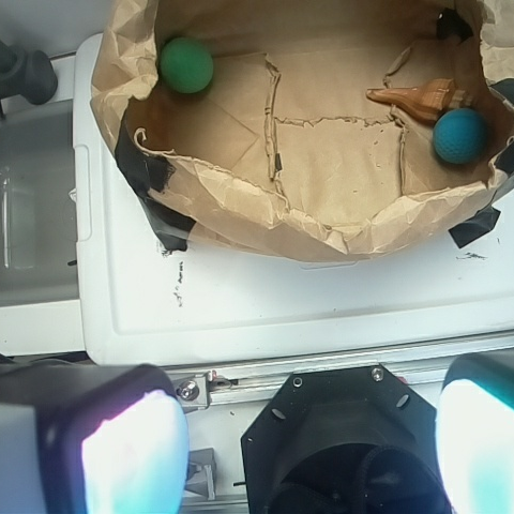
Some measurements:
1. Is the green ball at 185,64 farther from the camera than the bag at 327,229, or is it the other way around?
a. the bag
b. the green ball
b
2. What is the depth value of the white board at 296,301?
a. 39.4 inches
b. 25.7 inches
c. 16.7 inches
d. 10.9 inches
d
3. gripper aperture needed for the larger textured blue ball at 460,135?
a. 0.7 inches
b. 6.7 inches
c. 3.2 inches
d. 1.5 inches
d
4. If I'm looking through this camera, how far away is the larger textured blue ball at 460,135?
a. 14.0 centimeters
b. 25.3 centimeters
b
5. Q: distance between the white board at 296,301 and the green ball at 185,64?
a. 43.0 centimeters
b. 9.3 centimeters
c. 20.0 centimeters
c
